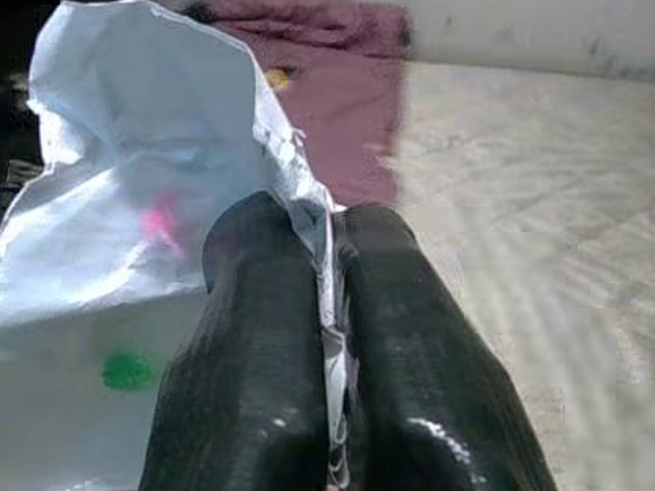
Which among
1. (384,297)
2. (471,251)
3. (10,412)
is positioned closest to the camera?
(384,297)

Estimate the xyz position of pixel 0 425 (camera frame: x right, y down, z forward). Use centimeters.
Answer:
(-5.6, 3.1, 10.6)

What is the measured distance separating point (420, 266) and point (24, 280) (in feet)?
0.233

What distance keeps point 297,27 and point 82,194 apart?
4.063 ft

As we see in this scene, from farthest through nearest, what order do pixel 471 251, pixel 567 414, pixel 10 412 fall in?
pixel 471 251
pixel 567 414
pixel 10 412

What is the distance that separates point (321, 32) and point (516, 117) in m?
0.415

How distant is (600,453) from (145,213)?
0.569 m

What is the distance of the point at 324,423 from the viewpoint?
0.202 feet

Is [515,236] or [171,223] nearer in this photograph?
[171,223]

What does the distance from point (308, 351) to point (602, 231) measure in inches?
35.12

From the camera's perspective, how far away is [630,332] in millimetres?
720

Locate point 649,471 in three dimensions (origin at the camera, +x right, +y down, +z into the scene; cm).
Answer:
(26.6, 18.7, 57.9)

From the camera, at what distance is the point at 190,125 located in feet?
0.385

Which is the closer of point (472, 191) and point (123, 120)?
point (123, 120)

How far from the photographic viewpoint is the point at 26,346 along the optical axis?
10.5cm

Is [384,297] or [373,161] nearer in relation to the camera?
[384,297]

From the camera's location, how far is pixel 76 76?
0.120 meters

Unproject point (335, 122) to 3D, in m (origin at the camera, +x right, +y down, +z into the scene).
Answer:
(0.011, -0.195, 1.015)

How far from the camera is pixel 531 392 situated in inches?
25.09

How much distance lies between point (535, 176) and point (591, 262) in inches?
8.35

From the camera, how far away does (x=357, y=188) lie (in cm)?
86.4

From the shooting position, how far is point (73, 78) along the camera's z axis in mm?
121

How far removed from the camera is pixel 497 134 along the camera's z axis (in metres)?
1.097
